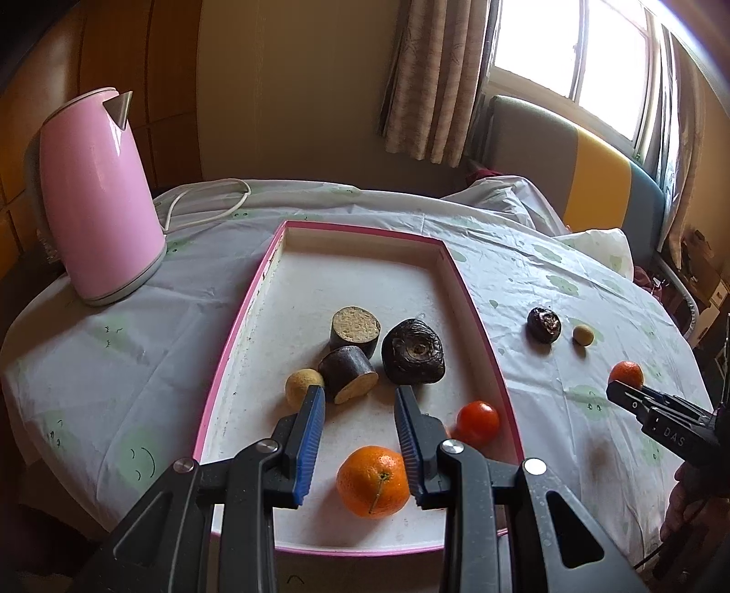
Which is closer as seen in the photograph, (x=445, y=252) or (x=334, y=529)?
(x=334, y=529)

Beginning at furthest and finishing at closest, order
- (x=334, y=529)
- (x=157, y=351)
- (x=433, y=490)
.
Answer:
(x=157, y=351), (x=334, y=529), (x=433, y=490)

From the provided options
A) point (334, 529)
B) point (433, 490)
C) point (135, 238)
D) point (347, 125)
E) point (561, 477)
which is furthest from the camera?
point (347, 125)

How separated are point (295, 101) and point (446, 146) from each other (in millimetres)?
738

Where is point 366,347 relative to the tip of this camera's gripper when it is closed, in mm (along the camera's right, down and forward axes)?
(5, -14, 63)

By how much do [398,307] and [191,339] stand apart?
189 mm

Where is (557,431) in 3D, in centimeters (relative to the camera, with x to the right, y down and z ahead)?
(16.9, 9.7, 18.1)

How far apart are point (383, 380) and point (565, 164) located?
47.32 inches

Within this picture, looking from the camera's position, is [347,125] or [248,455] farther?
[347,125]

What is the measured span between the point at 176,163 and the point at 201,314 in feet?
4.75

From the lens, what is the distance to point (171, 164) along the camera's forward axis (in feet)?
3.46

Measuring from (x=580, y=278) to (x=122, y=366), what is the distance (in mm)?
634

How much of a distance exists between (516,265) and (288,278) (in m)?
0.32

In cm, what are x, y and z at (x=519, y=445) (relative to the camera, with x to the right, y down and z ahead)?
(10.1, 8.0, 14.2)

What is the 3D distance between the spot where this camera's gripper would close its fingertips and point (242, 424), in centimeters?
8.8

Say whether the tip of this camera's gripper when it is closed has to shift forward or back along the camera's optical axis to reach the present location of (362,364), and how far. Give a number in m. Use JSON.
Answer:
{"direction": "forward", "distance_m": 0.043}

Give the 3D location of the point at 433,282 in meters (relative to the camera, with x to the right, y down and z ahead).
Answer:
(0.081, -0.039, 0.297)

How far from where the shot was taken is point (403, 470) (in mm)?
126

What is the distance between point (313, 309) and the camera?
0.802ft

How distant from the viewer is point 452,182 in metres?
1.10

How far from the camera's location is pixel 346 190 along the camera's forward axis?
41.7cm

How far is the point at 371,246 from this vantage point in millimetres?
312

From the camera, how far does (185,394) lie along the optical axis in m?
0.17

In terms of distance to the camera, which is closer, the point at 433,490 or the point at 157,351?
the point at 433,490

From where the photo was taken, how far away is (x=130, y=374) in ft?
0.57

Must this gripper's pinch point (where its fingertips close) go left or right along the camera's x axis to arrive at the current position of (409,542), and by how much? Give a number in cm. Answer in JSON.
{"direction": "right", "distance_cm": 2.9}

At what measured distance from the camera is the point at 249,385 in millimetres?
182
